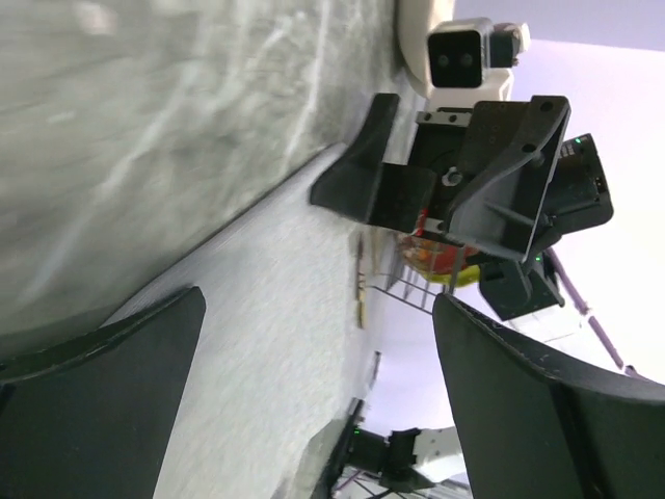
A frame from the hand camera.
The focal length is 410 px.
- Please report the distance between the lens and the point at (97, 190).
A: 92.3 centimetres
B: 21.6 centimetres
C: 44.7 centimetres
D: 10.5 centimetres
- D
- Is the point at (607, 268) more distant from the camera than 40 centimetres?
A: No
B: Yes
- B
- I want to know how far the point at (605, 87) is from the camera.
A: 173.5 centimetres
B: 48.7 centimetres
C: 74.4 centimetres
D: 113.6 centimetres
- C
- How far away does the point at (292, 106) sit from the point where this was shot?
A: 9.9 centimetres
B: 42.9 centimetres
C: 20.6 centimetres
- C
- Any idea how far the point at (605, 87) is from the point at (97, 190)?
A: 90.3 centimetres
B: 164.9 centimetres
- A
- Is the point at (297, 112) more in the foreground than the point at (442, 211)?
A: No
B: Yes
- B
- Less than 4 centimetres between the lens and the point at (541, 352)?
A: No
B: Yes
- A
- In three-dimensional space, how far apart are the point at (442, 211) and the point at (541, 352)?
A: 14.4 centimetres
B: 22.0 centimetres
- B
